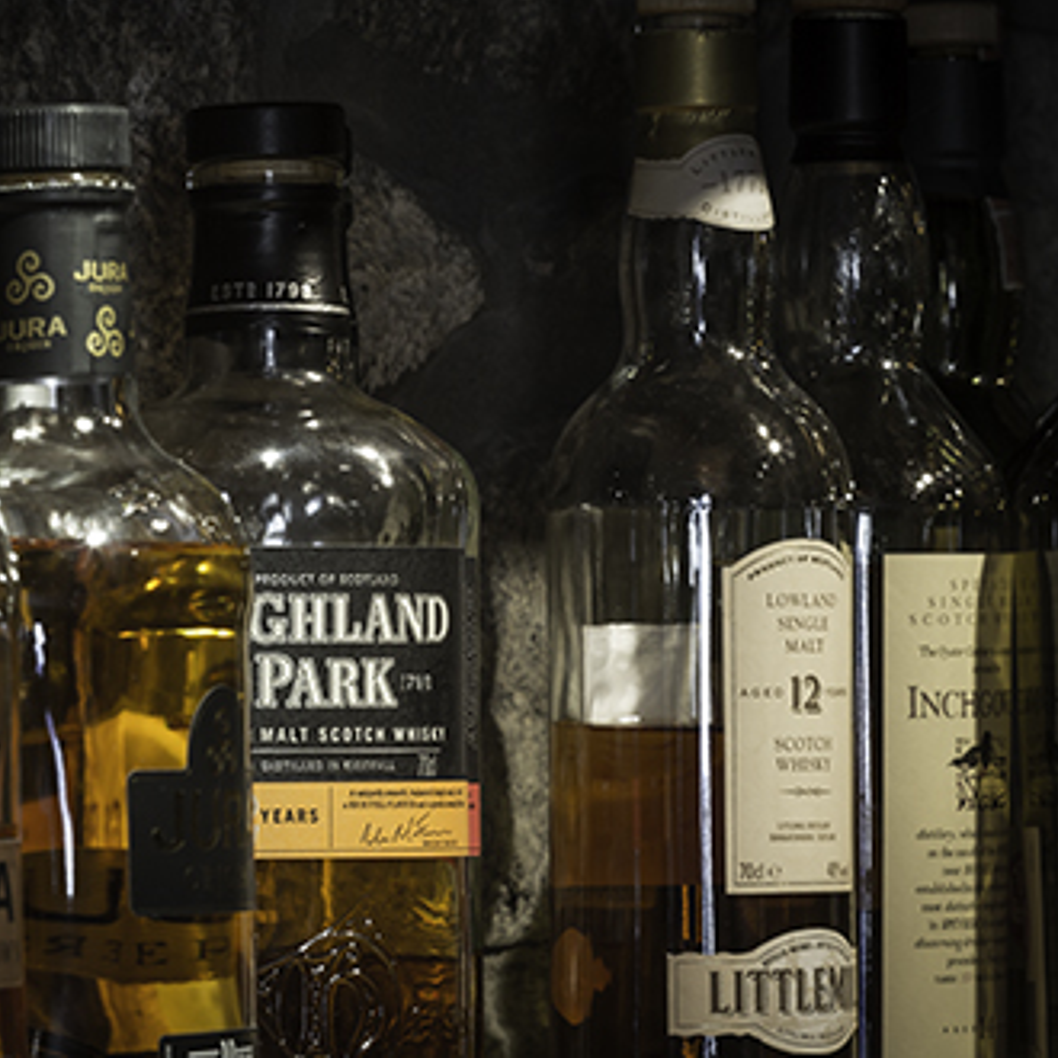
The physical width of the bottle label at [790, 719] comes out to 1.2 inches.
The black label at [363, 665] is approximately 2.1 inches in width.
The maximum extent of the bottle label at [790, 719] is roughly 3.4 inches.
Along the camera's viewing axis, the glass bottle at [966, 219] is 39.5 inches out.
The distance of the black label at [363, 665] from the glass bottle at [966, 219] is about 10.6 inches.
